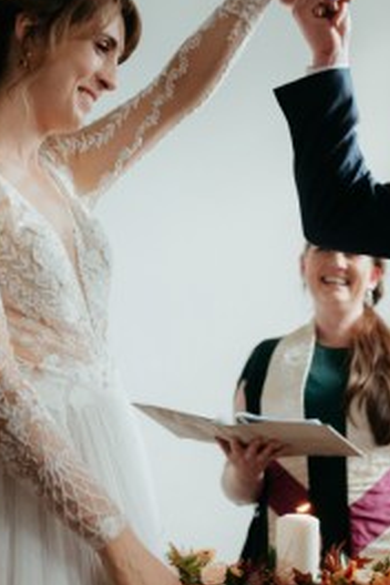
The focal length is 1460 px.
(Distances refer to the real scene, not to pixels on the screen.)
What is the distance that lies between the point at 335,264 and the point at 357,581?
142 cm

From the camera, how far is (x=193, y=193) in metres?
4.73

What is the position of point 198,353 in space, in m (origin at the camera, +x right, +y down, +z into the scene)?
(0.01, 0.19, 4.70)

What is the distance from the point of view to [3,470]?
2.33 metres

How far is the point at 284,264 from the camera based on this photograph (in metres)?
4.88

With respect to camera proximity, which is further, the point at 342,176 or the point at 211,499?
the point at 211,499

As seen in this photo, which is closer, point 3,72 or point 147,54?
point 3,72

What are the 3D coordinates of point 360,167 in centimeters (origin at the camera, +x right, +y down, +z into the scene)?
(27, -21, 239)

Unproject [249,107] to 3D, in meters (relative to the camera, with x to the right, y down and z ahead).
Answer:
(0.18, -0.62, 4.87)

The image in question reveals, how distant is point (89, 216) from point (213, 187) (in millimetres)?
2123

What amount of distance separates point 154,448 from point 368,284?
0.89m

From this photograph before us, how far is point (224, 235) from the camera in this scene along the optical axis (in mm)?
4776

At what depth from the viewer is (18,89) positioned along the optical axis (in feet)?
8.65

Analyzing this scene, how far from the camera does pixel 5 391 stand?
7.27 ft

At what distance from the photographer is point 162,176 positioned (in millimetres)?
4668

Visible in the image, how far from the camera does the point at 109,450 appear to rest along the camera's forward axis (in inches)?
94.6

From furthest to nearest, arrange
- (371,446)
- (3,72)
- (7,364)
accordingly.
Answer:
(371,446)
(3,72)
(7,364)

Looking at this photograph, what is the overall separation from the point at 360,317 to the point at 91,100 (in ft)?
5.48

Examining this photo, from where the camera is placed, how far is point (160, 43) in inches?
184

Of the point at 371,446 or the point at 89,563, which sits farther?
the point at 371,446

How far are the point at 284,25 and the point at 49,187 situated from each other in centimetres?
250

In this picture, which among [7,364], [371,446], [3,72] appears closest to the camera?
[7,364]

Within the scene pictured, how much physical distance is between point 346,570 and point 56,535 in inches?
31.3
